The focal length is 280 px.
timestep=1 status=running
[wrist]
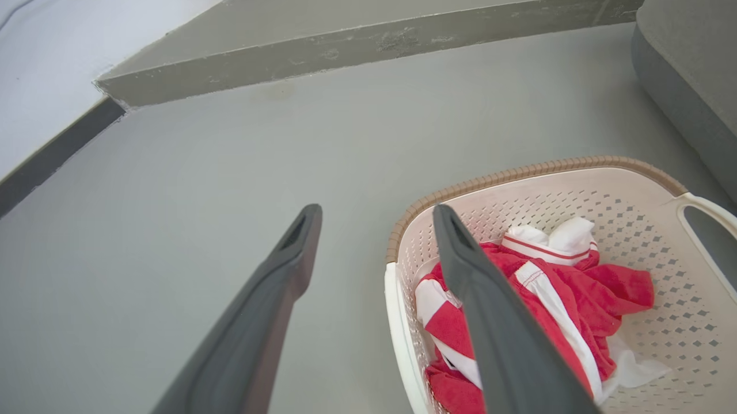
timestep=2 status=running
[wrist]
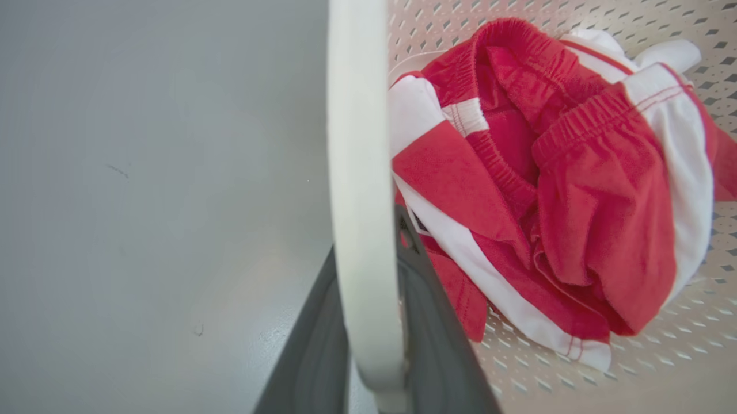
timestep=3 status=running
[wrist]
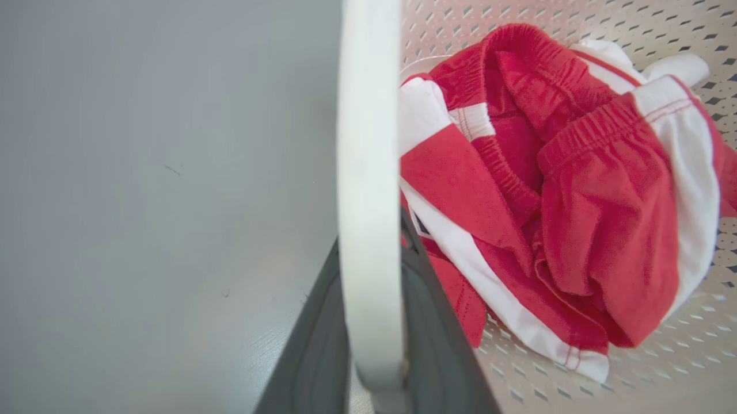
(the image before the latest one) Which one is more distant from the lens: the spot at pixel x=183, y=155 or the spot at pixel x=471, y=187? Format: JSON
{"estimate": "spot at pixel x=183, y=155"}
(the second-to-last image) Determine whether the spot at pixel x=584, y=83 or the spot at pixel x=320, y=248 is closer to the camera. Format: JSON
{"estimate": "spot at pixel x=584, y=83"}
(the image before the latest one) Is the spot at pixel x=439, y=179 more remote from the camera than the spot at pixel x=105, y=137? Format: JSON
{"estimate": false}
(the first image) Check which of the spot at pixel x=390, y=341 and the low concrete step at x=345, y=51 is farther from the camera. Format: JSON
{"estimate": "low concrete step at x=345, y=51"}
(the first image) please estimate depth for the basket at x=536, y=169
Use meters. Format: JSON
{"estimate_m": 0.281}
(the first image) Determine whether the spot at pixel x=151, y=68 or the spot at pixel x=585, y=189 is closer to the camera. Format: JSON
{"estimate": "spot at pixel x=585, y=189"}
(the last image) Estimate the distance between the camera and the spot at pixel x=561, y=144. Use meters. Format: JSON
{"estimate_m": 0.127}
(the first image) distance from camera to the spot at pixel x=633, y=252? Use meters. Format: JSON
{"estimate_m": 0.290}
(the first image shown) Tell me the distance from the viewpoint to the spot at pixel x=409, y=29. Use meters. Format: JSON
{"estimate_m": 0.524}
